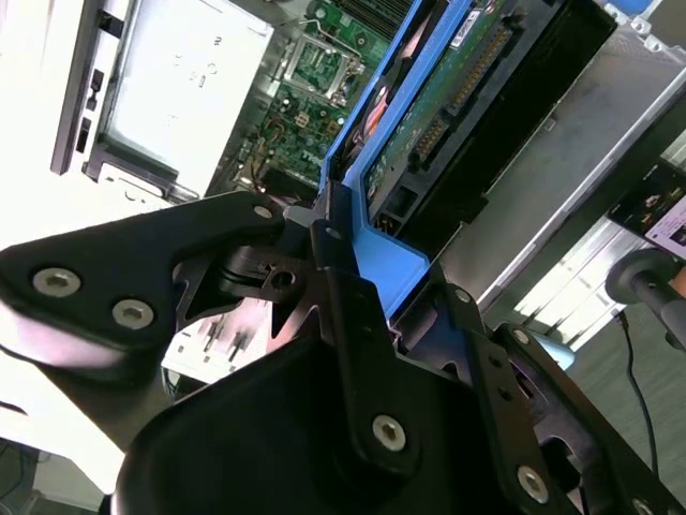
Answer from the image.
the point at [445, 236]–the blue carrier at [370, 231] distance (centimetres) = 2.8
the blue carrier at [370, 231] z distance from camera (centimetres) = 12.6
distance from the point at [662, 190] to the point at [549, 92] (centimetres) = 45.8
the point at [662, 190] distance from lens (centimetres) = 46.2
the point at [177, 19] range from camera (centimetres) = 25.5
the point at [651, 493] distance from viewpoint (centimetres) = 8.3
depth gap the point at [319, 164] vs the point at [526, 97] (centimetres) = 33.2
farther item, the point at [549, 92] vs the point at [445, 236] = point at [445, 236]
